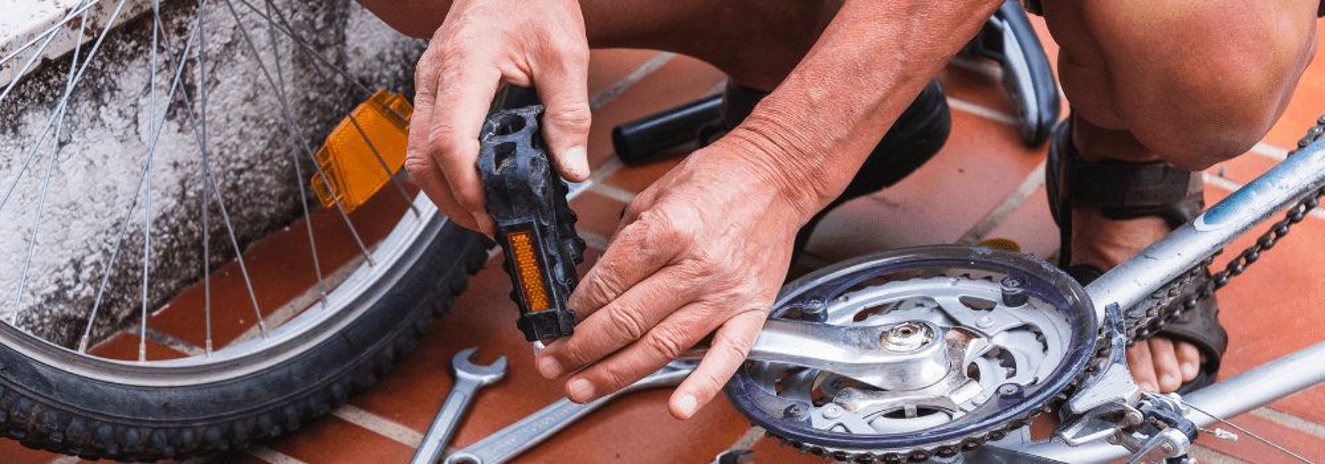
depth order the sandal at (1132, 204) vs the crank arm - farther: the sandal
the black pedal at (530, 222) z-depth: 33.6 inches
pixel (746, 314) vs pixel (138, 273) closest: pixel (746, 314)
pixel (914, 135) distance to camera: 47.9 inches
distance from the sandal at (1132, 204) to the black pedal at (530, 222): 17.8 inches
